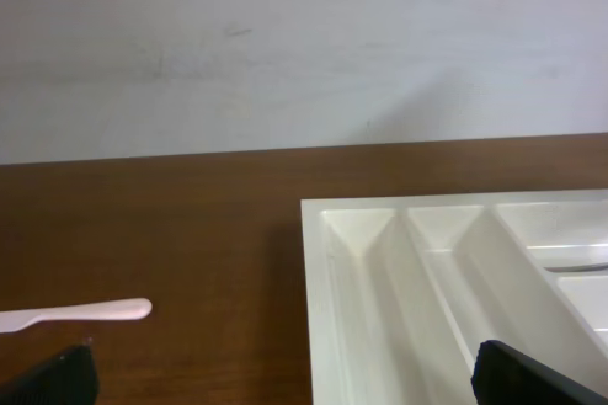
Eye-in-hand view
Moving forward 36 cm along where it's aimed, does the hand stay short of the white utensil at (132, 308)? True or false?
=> false
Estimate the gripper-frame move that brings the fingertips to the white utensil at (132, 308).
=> left: 13.3 cm; down: 14.3 cm; forward: 20.2 cm
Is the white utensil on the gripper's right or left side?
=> left
